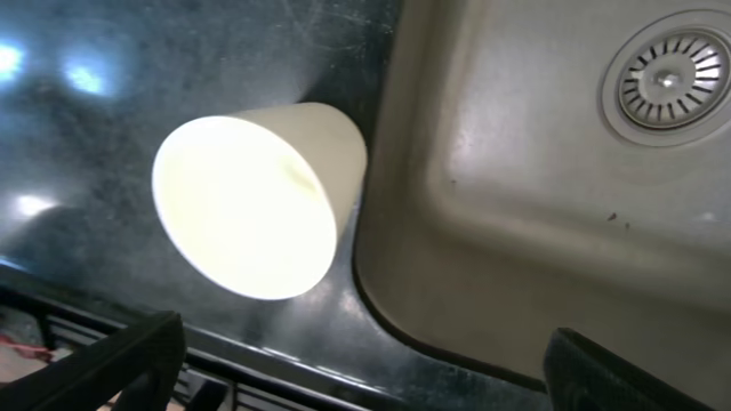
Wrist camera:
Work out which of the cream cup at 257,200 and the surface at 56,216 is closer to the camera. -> cream cup at 257,200
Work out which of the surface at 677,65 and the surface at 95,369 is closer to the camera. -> surface at 95,369
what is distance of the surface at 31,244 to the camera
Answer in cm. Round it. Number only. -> 31
